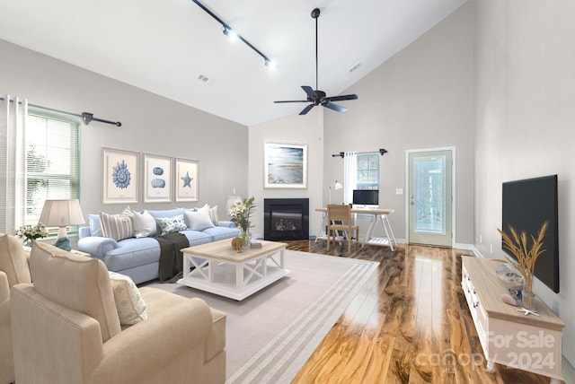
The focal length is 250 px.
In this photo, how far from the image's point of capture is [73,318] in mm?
985

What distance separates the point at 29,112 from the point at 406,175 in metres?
6.37

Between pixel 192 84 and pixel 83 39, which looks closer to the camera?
pixel 83 39

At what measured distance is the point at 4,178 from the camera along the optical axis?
9.00 ft

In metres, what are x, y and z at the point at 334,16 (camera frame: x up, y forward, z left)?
(2.77, 3.96, -0.74)

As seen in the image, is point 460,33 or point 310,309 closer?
point 310,309

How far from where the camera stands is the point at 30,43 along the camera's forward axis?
9.44 ft

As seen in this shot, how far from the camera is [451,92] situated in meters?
5.24

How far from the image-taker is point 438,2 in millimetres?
4750

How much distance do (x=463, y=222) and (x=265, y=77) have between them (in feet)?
16.2

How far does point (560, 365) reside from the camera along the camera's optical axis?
1467mm

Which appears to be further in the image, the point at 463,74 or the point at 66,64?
the point at 463,74

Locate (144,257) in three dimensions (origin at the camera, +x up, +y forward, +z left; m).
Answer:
(-0.80, 3.09, 1.77)

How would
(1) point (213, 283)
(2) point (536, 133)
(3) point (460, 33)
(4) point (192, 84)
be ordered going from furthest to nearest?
1. (3) point (460, 33)
2. (4) point (192, 84)
3. (1) point (213, 283)
4. (2) point (536, 133)

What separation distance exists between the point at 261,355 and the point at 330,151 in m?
5.45

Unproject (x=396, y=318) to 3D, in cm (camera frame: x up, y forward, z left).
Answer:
(-117, 232, -101)

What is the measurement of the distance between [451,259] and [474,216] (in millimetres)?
1255

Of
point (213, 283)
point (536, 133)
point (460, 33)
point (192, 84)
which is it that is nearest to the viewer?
point (536, 133)

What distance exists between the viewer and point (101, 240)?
295 centimetres

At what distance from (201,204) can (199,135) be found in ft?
4.65

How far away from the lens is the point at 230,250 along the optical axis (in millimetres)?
3021

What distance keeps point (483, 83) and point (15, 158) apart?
21.4ft

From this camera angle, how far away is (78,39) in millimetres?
2961
